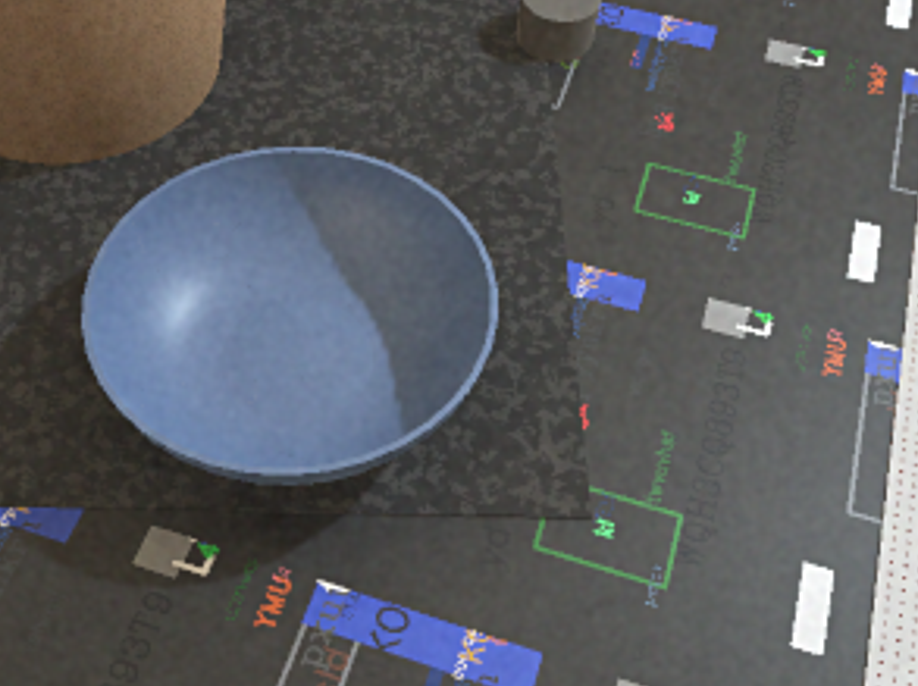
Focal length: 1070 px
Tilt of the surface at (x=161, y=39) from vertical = 10 degrees
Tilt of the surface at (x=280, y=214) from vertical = 42 degrees
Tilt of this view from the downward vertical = 37 degrees
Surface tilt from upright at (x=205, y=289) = 58 degrees
